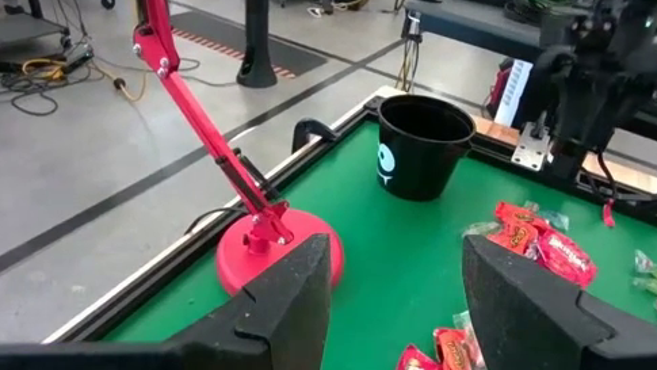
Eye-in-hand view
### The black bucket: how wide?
About 12.4 centimetres.

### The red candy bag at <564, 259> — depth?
Roughly 58.3 centimetres from the viewpoint.

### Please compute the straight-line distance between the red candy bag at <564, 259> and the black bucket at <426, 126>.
Just about 28.8 centimetres.

